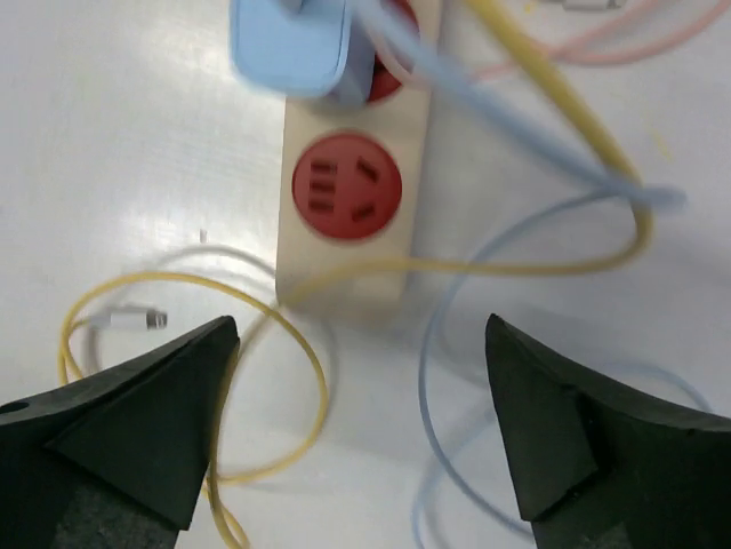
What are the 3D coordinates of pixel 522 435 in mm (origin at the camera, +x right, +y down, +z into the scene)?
(36, 39, 108)

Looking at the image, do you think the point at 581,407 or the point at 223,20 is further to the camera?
the point at 223,20

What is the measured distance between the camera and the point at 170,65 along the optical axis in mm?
168

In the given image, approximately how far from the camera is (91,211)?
0.184 meters

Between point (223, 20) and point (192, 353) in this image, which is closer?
point (192, 353)

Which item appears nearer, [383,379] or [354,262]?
[354,262]

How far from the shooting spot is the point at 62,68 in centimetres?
17.0

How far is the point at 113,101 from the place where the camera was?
17.2 cm

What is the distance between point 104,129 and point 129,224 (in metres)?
0.038

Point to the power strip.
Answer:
(417, 170)

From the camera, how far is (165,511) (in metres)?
0.099

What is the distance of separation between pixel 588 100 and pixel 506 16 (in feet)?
0.139

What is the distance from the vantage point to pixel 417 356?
0.634ft

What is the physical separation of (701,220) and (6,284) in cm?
29.1

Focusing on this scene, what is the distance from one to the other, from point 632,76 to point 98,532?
7.91 inches

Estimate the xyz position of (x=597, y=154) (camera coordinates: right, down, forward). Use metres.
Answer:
(0.084, -0.044, 0.168)

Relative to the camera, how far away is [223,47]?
0.541ft

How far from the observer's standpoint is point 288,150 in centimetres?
15.8
